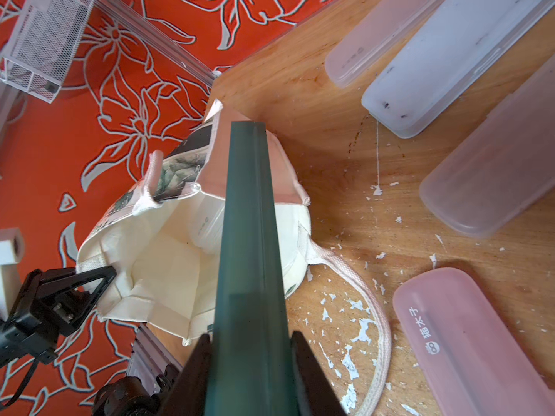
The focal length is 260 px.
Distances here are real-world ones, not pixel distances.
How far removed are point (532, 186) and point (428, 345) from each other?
159 mm

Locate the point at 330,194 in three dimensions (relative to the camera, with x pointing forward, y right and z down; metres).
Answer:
(0.393, 0.075, -0.020)

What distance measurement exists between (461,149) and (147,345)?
732 millimetres

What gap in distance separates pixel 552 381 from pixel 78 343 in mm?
804

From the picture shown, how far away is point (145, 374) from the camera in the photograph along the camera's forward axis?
0.606 metres

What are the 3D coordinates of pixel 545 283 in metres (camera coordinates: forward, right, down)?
(0.234, 0.213, 0.056)

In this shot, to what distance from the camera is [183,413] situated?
6.2cm

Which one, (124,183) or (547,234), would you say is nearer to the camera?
(547,234)

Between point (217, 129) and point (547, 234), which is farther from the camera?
point (217, 129)

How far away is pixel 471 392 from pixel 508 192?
163 mm

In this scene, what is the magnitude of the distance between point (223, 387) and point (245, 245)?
0.047 m

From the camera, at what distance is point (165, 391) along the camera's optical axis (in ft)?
1.514

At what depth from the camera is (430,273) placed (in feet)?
0.889

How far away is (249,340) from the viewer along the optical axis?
0.269ft

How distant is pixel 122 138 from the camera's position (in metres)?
0.661

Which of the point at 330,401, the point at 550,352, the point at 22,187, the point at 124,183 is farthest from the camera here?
the point at 124,183

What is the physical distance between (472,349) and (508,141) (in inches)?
6.95

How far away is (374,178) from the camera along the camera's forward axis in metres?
0.354

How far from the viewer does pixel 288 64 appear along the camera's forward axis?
55.9 cm

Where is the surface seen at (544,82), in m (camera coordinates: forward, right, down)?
(0.255, 0.238, -0.106)

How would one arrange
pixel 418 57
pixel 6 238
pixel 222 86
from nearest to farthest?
pixel 6 238
pixel 418 57
pixel 222 86

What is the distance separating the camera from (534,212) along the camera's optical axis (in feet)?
0.820

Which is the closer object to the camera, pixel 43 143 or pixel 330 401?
pixel 330 401
